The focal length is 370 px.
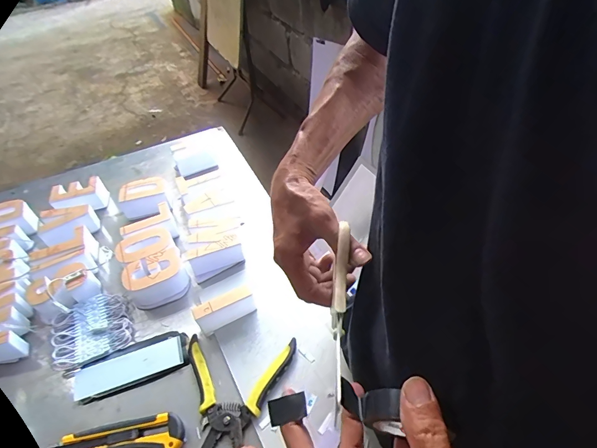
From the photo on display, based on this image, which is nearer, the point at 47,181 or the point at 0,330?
the point at 0,330

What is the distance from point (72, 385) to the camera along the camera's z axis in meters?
0.473

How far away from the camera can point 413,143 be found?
0.792ft

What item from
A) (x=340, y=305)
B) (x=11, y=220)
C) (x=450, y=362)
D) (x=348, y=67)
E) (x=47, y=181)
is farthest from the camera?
(x=47, y=181)

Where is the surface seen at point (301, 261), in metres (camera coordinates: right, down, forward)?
(0.003, 0.037, 0.364)

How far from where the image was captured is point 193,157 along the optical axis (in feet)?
2.485

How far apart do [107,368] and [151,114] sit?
7.268ft

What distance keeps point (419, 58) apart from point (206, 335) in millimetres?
436

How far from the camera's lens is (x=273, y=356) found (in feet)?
1.587

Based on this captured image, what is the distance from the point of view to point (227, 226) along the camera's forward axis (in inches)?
23.98

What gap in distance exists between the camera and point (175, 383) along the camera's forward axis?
473 mm

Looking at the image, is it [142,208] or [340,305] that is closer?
[340,305]

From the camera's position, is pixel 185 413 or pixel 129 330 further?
pixel 129 330

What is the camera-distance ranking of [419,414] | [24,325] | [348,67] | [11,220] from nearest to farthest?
[419,414]
[348,67]
[24,325]
[11,220]

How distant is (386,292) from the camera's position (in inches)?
11.00

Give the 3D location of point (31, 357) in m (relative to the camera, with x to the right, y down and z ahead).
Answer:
(-0.372, 0.186, 0.515)

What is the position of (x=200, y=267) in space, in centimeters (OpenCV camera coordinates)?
(-15.1, 6.7, 57.0)

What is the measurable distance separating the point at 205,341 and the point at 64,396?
184 millimetres

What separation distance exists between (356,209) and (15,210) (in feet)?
3.250

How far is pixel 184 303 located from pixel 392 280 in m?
0.380

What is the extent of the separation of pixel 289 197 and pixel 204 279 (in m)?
0.279

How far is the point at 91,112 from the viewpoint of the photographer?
243.5cm

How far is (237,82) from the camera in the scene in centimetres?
252.0
